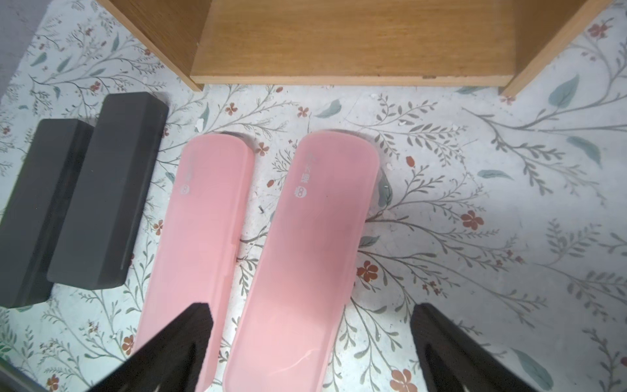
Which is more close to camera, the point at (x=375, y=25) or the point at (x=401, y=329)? point at (x=401, y=329)
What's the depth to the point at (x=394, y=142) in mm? 202
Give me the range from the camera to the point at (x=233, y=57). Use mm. 239
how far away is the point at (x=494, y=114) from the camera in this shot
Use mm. 188
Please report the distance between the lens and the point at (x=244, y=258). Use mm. 214
